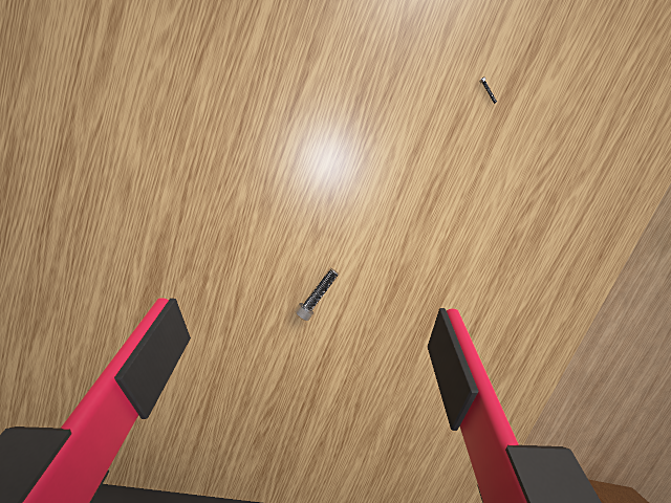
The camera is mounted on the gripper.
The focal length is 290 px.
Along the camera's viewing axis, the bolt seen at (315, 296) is 24.6 centimetres out.
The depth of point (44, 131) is 19.9 centimetres.
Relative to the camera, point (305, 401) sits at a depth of 28.2 centimetres.
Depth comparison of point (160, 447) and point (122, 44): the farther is point (160, 447).
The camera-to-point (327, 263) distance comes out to 25.4 centimetres.
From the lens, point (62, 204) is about 21.0 centimetres away.
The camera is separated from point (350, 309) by 26.8 centimetres.
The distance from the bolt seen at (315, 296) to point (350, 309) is 4.1 centimetres.
